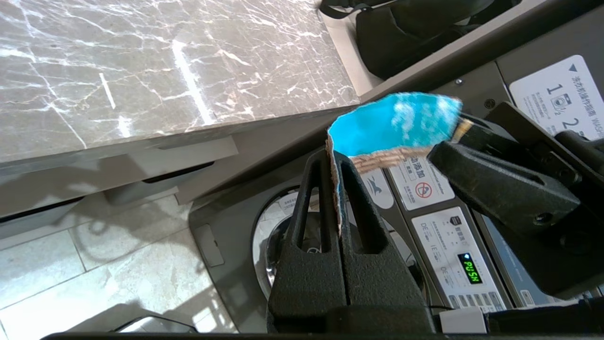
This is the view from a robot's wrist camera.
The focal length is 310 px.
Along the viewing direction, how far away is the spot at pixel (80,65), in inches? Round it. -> 11 inches.
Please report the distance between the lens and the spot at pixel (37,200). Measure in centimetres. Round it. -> 55 centimetres.
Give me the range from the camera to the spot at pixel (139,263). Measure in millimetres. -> 1029 millimetres.
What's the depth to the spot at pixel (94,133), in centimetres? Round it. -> 26 centimetres.
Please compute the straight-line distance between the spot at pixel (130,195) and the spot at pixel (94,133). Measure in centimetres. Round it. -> 78 centimetres.
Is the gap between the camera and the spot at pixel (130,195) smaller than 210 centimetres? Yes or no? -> Yes.
